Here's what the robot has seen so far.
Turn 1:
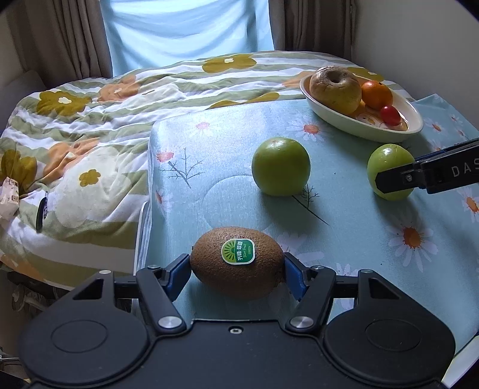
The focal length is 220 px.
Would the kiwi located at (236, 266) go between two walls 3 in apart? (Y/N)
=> Y.
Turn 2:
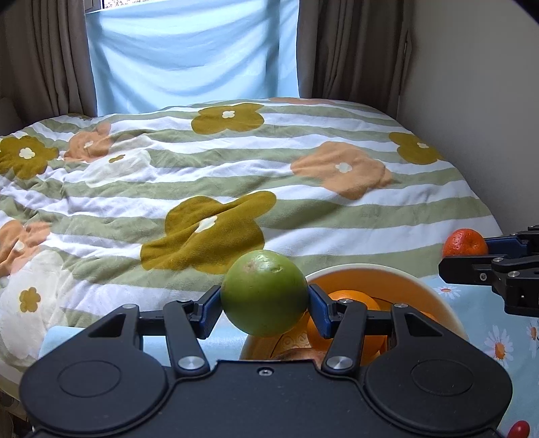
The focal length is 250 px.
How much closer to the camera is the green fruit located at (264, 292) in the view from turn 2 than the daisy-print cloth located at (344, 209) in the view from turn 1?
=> 2.6 in.
